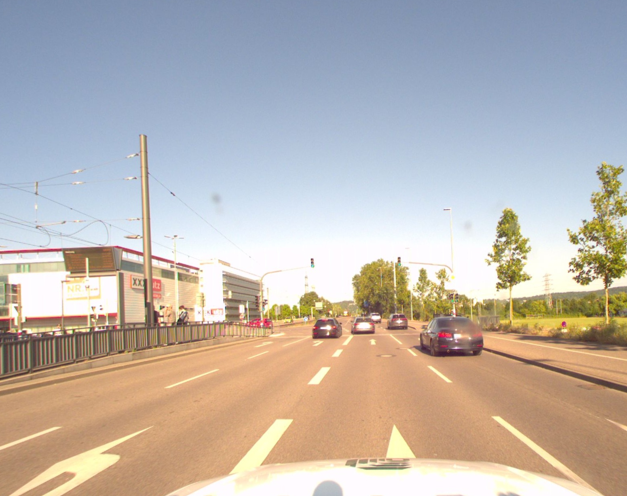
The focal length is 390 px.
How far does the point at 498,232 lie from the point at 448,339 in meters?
18.1

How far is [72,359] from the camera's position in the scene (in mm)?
11675

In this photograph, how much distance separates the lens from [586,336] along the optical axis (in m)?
14.1

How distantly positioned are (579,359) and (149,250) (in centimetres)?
1586

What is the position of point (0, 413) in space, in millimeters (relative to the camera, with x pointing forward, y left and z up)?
(7092, 5159, -2777)

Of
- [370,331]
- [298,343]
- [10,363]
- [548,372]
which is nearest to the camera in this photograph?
[548,372]

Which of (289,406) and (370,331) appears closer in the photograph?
(289,406)

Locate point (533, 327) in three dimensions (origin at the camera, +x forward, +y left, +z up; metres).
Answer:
(20.78, -12.79, -4.45)

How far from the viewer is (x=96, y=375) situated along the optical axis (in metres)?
11.4

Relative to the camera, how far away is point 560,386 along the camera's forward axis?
706 cm

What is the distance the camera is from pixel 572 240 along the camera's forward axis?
1586 cm

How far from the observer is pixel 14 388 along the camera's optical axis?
9.14 m

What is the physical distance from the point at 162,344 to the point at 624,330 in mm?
18125

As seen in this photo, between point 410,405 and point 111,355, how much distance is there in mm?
11113

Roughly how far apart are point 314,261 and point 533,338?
21053 mm

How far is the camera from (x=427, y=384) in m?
7.84

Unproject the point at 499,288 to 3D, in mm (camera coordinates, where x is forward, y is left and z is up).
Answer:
(27240, -13836, -2814)

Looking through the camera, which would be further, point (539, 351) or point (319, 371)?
point (539, 351)

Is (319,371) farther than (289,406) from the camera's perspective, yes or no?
Yes

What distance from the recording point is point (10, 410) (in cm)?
737

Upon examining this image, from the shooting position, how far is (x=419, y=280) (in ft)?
199

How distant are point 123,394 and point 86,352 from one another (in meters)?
4.54

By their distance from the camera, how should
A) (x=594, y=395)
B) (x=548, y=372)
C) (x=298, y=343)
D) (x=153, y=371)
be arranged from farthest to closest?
(x=298, y=343) → (x=153, y=371) → (x=548, y=372) → (x=594, y=395)
